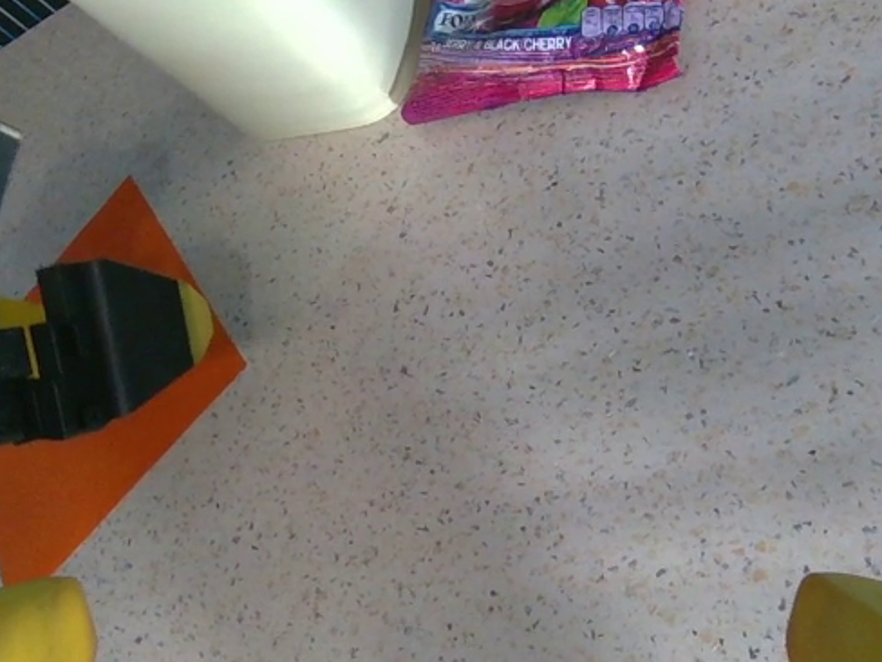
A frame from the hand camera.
<question>Looking at this photo, what's the depth of the sheet located at 82,478? Roughly is fine. Reply in plain English.</question>
<answer>Approximately 39 centimeters.</answer>
<question>Should the hand be moved left or right to match up with the sheet located at 82,478? Reply in plain English.</question>
<answer>Pretty sure it's left.</answer>
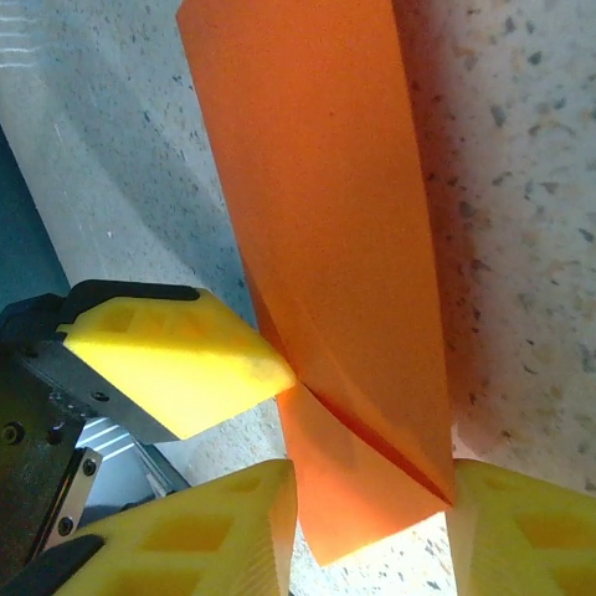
<question>Looking at this photo, what's the depth of the long folded strip located at 324,224? Roughly is fine. Reply in plain English.</question>
<answer>Approximately 10 centimeters.</answer>
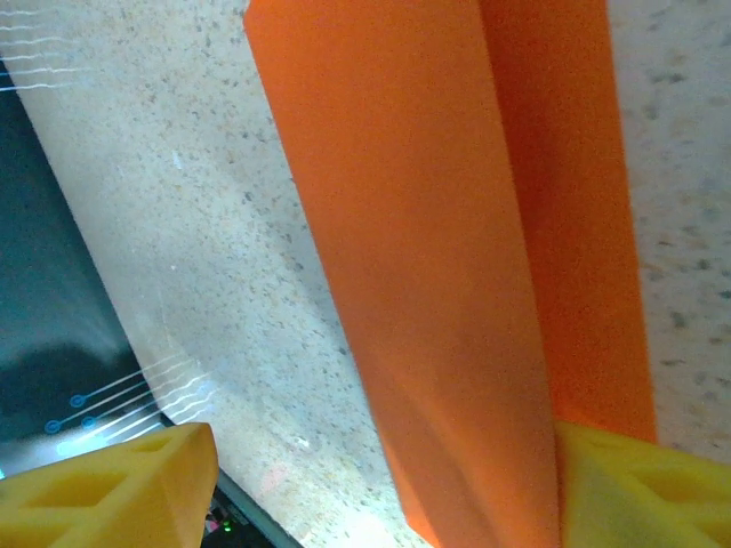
<question>Looking at this photo, what's the depth of the paper located at 434,287? Roughly is fine. Reply in plain English.</question>
<answer>Approximately 11 centimeters.</answer>
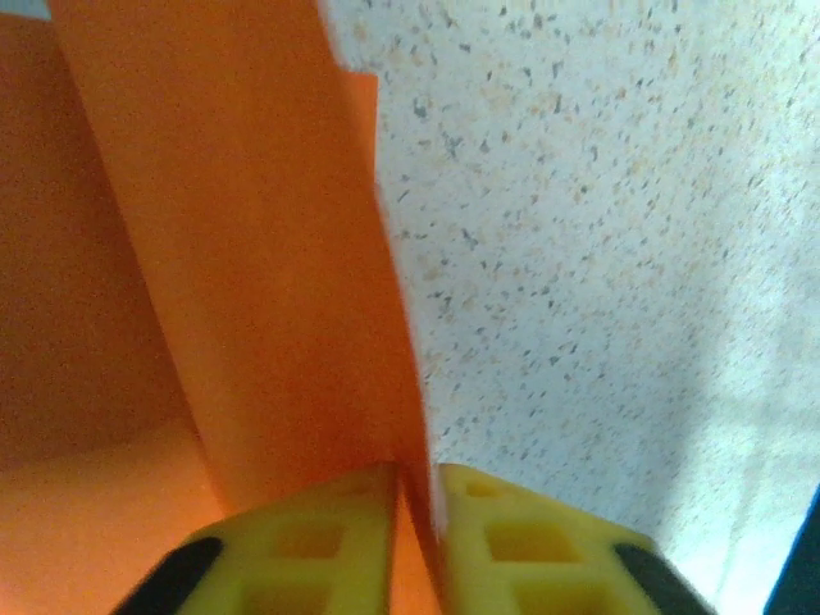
<question>Looking at this photo, what's the depth of the paper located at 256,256? Roughly is fine. Reply in plain English.</question>
<answer>Approximately 9 centimeters.</answer>
